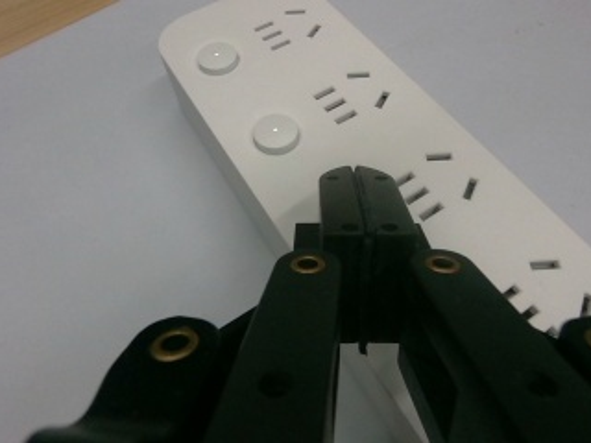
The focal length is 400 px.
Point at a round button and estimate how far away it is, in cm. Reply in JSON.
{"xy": [217, 58], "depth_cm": 14.3}
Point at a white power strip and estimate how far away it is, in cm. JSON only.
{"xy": [301, 106], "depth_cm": 13.4}
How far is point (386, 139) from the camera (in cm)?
12.6
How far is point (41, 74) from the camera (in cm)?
18.7
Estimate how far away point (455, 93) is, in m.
0.176
